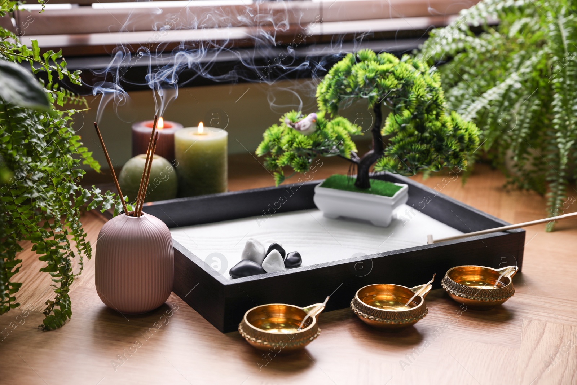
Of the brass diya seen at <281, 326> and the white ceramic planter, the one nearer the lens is the brass diya.
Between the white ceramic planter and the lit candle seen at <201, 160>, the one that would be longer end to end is the white ceramic planter.
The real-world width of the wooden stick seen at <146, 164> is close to 3mm.
